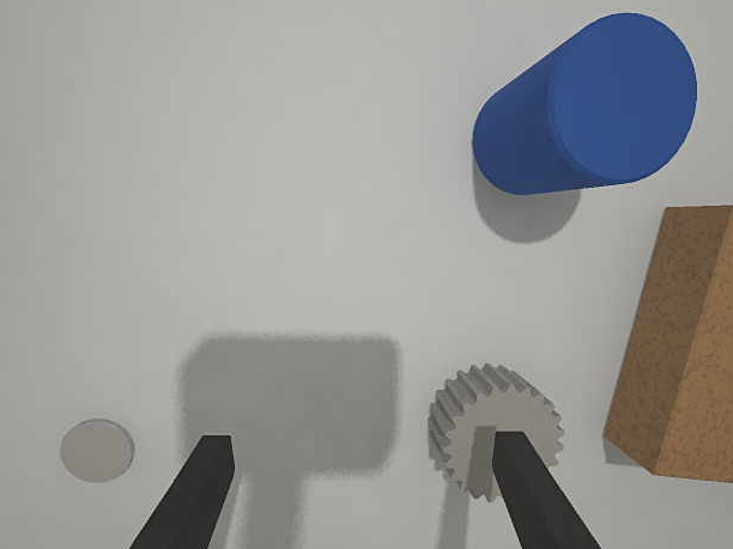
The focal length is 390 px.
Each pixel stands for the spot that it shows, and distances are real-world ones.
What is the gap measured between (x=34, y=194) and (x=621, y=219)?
0.181m

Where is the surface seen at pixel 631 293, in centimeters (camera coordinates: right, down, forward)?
(9.3, 0.7, 13.5)

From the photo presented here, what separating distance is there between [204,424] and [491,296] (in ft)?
0.338

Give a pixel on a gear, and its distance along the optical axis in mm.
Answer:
(480, 422), 116 mm

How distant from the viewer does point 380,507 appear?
136mm

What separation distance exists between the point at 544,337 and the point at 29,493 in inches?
6.87

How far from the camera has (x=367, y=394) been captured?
0.425 ft

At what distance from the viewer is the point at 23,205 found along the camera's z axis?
0.111 metres

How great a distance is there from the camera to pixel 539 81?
83mm

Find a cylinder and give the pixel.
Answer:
(591,110)

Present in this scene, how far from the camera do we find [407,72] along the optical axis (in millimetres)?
116

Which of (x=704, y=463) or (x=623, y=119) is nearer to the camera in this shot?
(x=623, y=119)

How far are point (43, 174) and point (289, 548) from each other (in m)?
0.142

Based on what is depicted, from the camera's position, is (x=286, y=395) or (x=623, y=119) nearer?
(x=623, y=119)

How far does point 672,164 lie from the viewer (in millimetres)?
129

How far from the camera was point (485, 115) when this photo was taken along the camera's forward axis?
0.367ft

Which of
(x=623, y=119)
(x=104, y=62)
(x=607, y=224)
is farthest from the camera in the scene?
(x=607, y=224)

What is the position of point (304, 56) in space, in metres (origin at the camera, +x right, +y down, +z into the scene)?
(-0.018, -0.063, 0.113)

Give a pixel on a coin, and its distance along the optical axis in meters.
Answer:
(97, 450), 0.121 meters

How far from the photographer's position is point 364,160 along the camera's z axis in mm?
119
